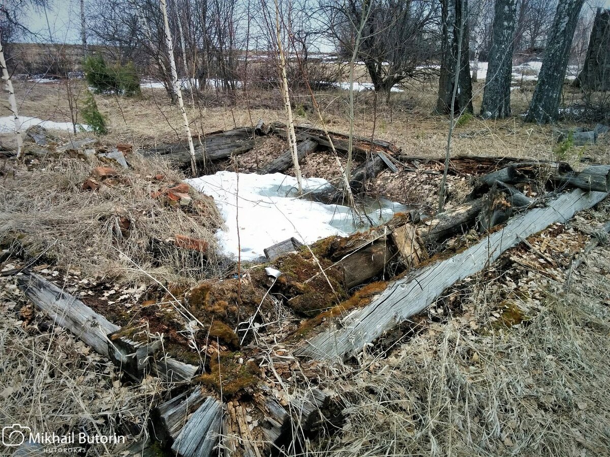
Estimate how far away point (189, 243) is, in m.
4.246
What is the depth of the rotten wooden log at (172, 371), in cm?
230.3
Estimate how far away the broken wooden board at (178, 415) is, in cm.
198.0
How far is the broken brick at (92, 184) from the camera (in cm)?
489.5
